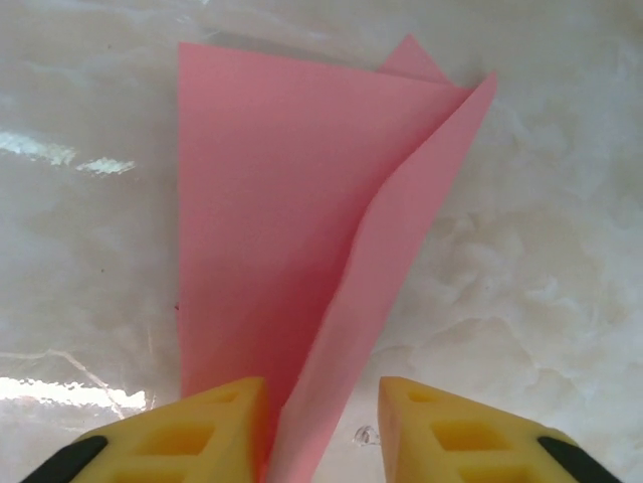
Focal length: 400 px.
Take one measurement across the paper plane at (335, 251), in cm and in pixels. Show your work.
Physical size ≈ 9.9 cm
Edge pixels: (335, 428), (337, 67)
Size in the image = sqrt((337 - 335)^2 + (428 - 67)^2) = 361 px
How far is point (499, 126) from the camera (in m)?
0.113
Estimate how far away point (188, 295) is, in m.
0.097
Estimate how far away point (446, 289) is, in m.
0.119
